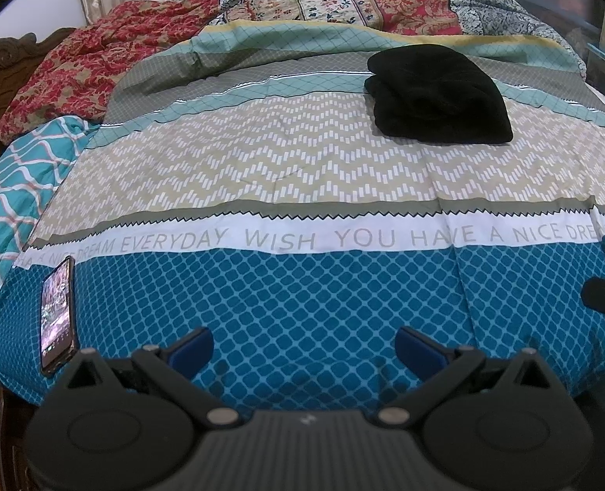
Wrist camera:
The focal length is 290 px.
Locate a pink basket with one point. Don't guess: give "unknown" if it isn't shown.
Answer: unknown
How far does the camera sit from the bedspread located at (301, 290)? Use millimetres. Digits only. Don't guess: give "unknown" if it isn't shown.
Answer: 230
Where in the image do you see the black pants, and how far from the camera (in millimetres)? Don't guess: give "unknown" if it isn't shown.
Answer: (437, 94), 299 mm
